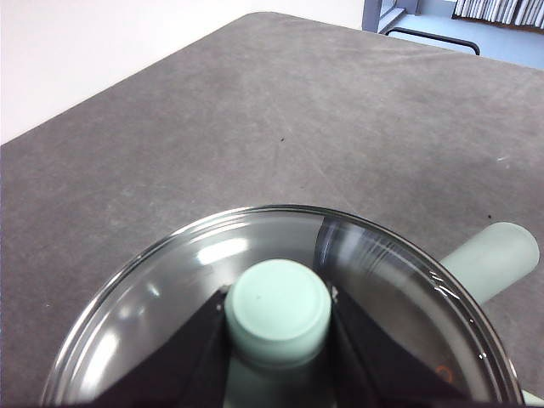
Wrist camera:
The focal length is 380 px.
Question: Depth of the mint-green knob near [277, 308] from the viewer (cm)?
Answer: 9.8 cm.

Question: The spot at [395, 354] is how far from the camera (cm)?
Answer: 8.9 cm.

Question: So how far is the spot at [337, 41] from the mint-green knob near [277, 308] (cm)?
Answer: 67.7 cm.

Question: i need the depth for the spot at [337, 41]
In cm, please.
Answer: 68.7 cm.

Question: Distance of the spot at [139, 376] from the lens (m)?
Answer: 0.081 m.

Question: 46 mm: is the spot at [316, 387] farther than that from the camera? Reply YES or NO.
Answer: YES.

